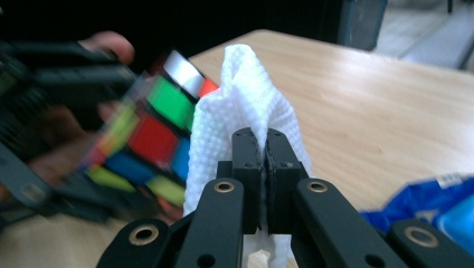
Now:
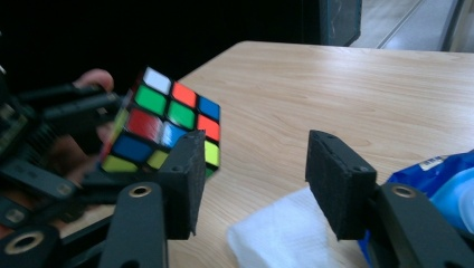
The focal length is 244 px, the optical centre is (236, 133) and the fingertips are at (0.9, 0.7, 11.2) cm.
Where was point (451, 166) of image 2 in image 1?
[469, 186]
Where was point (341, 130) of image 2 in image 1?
[353, 134]
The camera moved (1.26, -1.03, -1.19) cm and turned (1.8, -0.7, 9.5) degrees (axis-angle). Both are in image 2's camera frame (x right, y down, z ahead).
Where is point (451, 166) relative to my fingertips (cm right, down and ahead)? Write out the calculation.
Same point in image 1: (469, 186)
Lens distortion: small
With the camera's turn undone = (469, 186) rotated by (-1.8, 0.7, -9.5) degrees = (482, 154)
Disparity in x = 482 − 451 = 31 px
Pixels from centre = 482 − 236 = 246 px
Depth = (focal length × move right − pixels from centre × move ahead) ÷ disparity = (244 × 1.26 − 246 × (-1.19)) ÷ 31 = (307.44 − (-292.74)) ÷ 31 = 600.18 ÷ 31 = 19.4 cm
Right of the camera ≈ 17.3 cm
Down from the camera ≈ 2.7 cm
From the fingertips = (right, down, depth) − fingertips = (17.3, 2.7, 19.4) − (0.9, 0.7, 11.2) = (16.4, 2.0, 8.2) cm
Between the fingers? no
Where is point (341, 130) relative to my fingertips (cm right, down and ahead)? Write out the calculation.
Same point in image 1: (353, 134)
Lens distortion: small
With the camera's turn undone = (353, 134) rotated by (-1.8, 0.7, -9.5) degrees = (356, 122)
Disparity in x = 356 − 341 = 15 px
Pixels from centre = 356 − 236 = 120 px
Depth = (focal length × move right − pixels from centre × move ahead) ÷ disparity = (244 × 1.26 − 120 × (-1.19)) ÷ 15 = (307.44 − (-142.8)) ÷ 15 = 450.24 ÷ 15 = 30.0 cm
Right of the camera ≈ 13.0 cm
Down from the camera ≈ -0.5 cm
From the fingertips = (right, down, depth) − fingertips = (13.0, -0.5, 30.0) − (0.9, 0.7, 11.2) = (12.1, -1.2, 18.8) cm
Between the fingers? no
